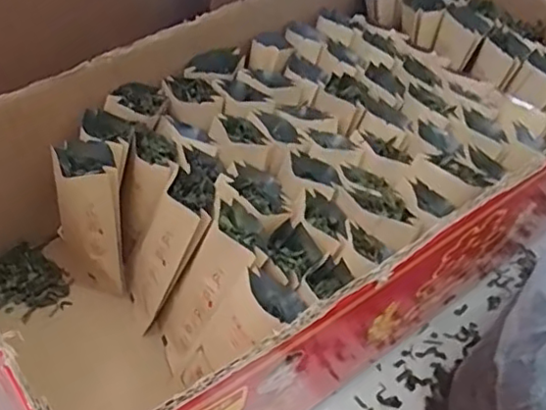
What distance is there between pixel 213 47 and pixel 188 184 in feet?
0.444

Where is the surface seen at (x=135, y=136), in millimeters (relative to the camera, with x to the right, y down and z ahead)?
(-88, -43, 385)

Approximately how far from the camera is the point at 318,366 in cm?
41.8

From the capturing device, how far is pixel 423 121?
0.429m

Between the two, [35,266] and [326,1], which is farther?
[326,1]

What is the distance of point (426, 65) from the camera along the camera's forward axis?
1.577 feet

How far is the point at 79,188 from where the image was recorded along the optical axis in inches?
13.41

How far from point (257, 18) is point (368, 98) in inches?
4.01

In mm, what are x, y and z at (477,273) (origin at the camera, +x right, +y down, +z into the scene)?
(150, 53, 494)

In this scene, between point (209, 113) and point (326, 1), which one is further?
point (326, 1)

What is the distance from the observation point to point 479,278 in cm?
49.0

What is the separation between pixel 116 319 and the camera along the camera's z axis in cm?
39.7

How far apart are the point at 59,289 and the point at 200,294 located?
4.82 inches

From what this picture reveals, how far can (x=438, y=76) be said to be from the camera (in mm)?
481

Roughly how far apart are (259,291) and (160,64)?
0.602 ft

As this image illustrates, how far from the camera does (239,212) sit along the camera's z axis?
35.8 centimetres

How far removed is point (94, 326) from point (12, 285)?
2.61 inches

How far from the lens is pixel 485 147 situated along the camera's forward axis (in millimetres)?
422

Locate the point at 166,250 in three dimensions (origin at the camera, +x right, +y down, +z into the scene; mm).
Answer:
(-63, 27, 353)

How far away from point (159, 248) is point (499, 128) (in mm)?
243
